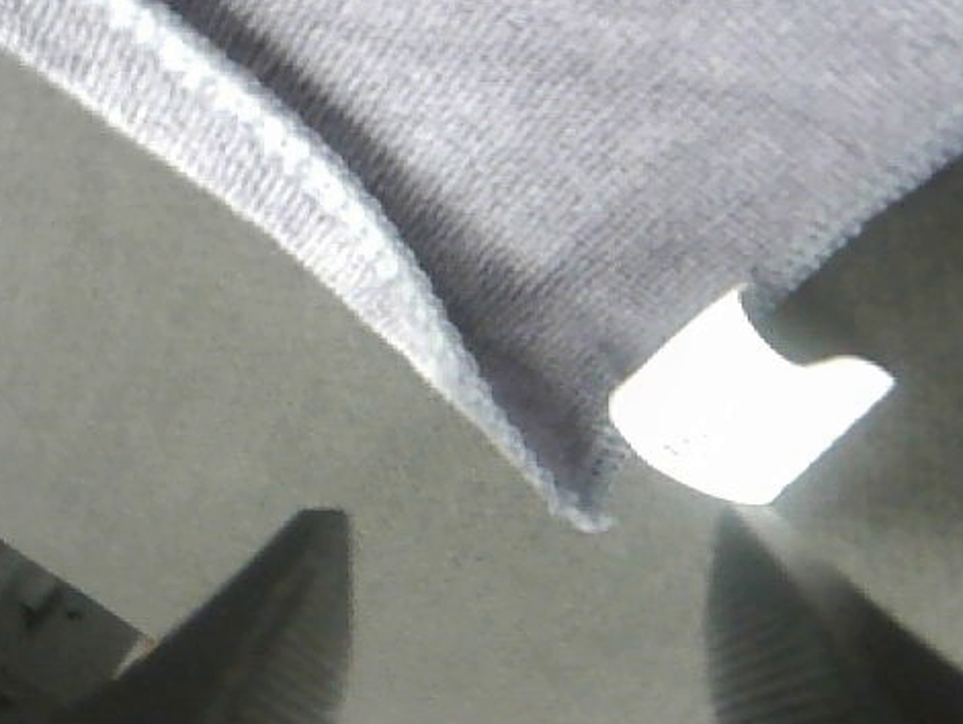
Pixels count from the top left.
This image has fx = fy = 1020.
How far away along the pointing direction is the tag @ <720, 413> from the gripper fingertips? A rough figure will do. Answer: about 2 centimetres
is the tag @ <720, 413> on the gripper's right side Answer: yep
